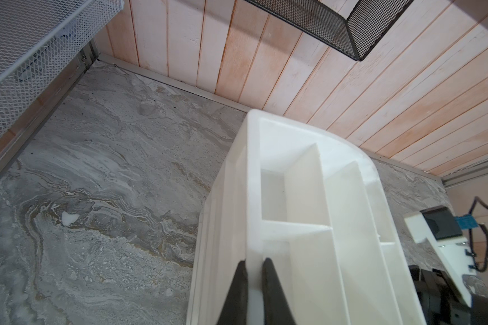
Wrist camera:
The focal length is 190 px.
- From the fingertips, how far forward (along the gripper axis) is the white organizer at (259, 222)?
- Approx. 9 millimetres.
